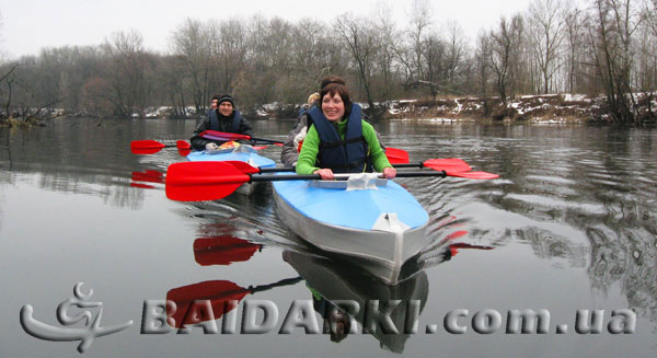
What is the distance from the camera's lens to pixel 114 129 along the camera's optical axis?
83.3 ft

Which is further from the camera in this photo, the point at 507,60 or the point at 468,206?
the point at 507,60

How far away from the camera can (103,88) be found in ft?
157

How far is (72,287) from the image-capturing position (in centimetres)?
300

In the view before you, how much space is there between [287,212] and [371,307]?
158 cm

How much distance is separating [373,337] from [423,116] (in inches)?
1385

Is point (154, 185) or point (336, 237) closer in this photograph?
point (336, 237)

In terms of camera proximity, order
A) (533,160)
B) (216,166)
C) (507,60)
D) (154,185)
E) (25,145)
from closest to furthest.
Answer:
(216,166) < (154,185) < (533,160) < (25,145) < (507,60)

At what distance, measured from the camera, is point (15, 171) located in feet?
26.6

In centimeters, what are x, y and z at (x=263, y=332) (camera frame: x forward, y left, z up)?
(248, 36, -84)

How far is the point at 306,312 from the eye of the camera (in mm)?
2699

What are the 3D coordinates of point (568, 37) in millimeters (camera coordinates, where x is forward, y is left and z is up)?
(33875, -17999, 10578)

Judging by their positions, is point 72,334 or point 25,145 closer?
point 72,334

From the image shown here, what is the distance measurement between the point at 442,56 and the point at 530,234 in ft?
123

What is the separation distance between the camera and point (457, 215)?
16.3 ft

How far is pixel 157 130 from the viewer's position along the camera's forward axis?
24.9 metres

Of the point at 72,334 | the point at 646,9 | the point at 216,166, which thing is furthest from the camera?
the point at 646,9

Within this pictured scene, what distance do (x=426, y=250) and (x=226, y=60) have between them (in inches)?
1730

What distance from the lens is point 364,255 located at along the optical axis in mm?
3033

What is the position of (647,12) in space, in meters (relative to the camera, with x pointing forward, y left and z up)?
(20.92, -14.76, 7.70)

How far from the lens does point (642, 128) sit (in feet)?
64.7

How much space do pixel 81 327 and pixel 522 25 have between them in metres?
36.4

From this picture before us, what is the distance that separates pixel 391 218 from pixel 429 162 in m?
2.39
